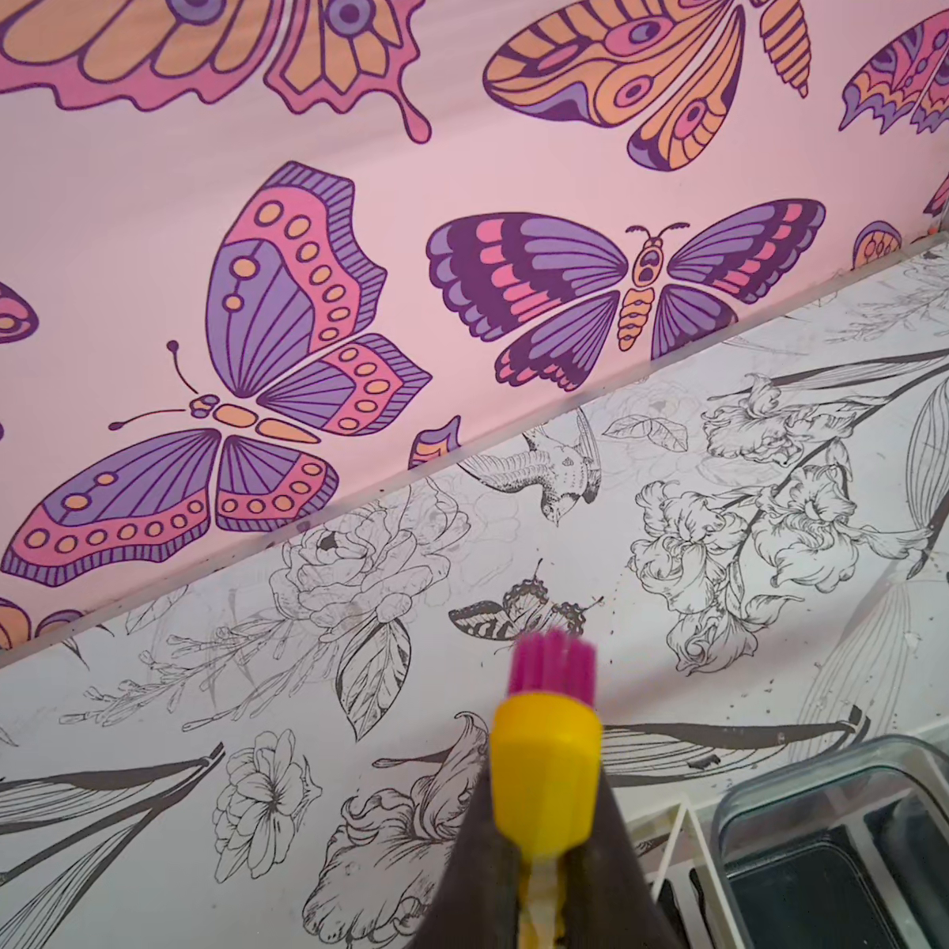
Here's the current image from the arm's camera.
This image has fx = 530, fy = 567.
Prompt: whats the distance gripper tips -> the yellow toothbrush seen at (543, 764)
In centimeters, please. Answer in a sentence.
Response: The yellow toothbrush seen at (543, 764) lies roughly 3.0 centimeters from the fingertips.

